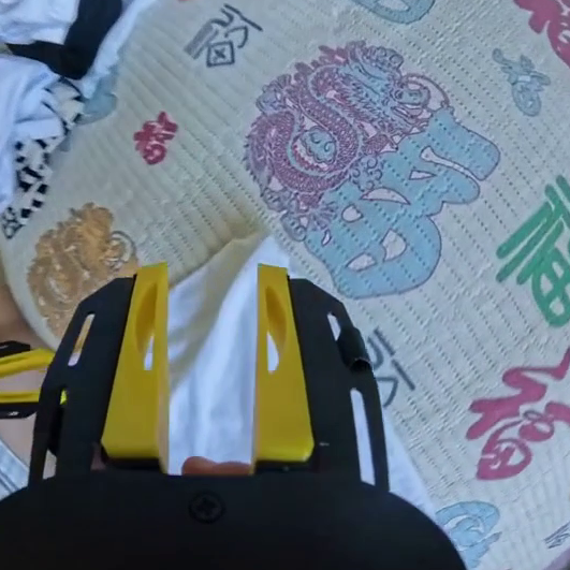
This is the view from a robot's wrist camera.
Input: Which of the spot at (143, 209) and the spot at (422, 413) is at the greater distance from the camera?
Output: the spot at (143, 209)
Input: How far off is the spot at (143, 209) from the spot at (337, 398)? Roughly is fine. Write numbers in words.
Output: nine inches
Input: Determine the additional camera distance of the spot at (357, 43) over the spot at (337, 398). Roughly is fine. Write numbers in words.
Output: five inches
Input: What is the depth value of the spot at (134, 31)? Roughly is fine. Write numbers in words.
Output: nine inches
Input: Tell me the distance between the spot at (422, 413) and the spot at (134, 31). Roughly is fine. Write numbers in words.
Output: seventeen inches
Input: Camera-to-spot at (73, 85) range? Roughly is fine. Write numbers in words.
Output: nine inches
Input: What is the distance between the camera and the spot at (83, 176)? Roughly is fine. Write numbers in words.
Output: ten inches
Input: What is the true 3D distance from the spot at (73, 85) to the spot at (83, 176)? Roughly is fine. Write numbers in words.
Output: four inches
